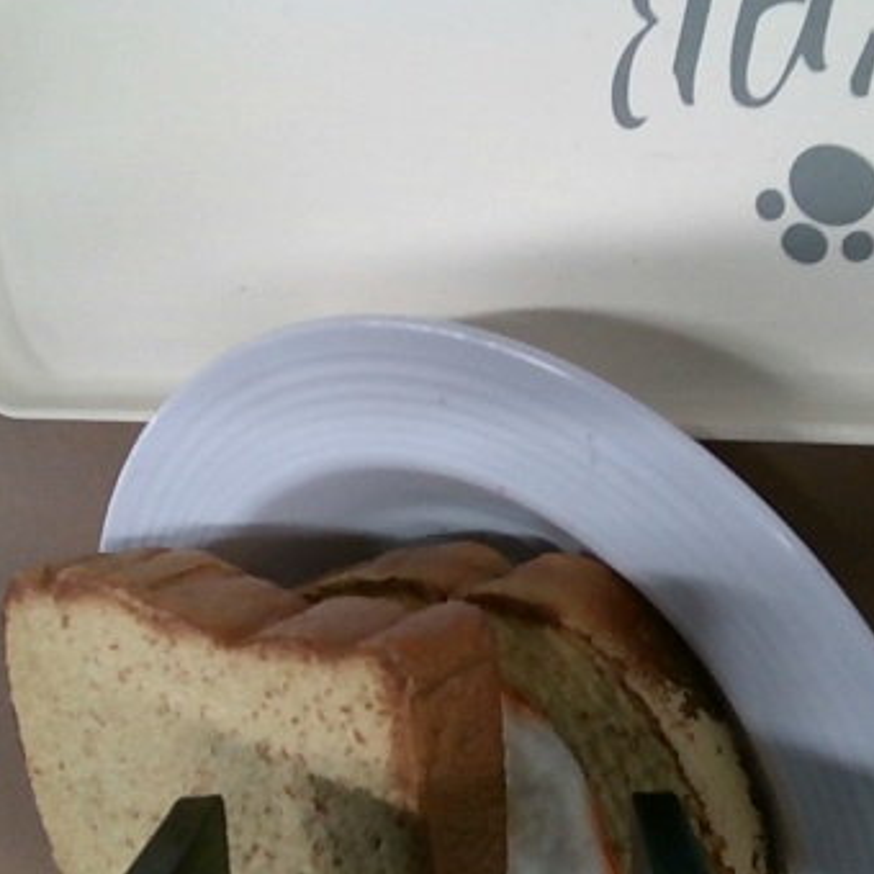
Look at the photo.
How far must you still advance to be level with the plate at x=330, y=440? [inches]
1.4 inches
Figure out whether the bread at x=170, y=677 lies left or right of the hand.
left
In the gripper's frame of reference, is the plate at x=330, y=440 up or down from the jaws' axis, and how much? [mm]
up by 62 millimeters
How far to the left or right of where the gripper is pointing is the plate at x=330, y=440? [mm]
left by 21 millimeters
